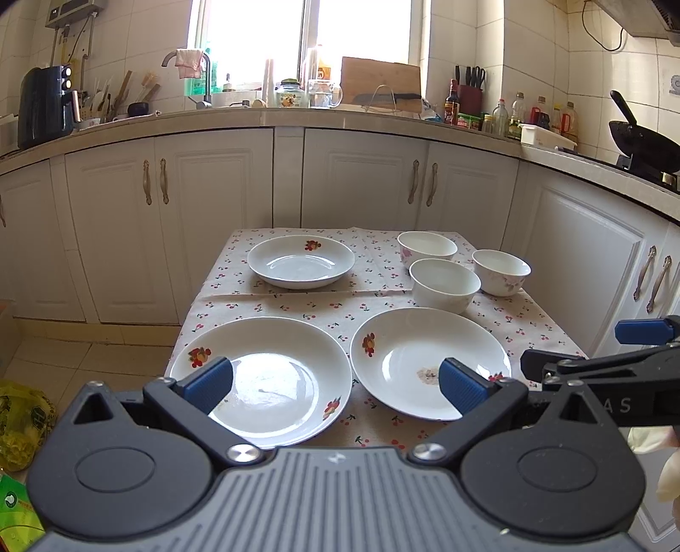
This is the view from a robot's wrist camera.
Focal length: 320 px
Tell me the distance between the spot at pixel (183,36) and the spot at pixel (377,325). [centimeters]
approx. 146.1 cm
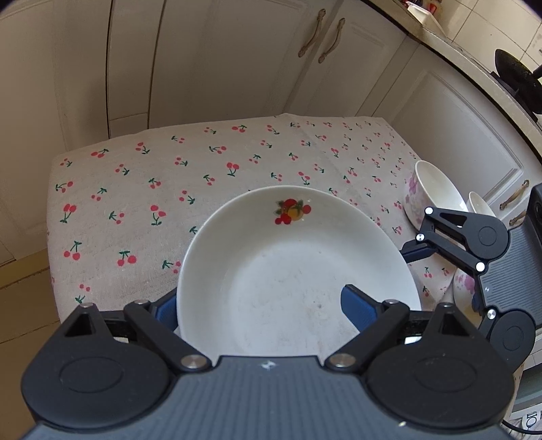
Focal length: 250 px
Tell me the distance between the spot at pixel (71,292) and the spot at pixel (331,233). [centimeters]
approx. 19.8 cm
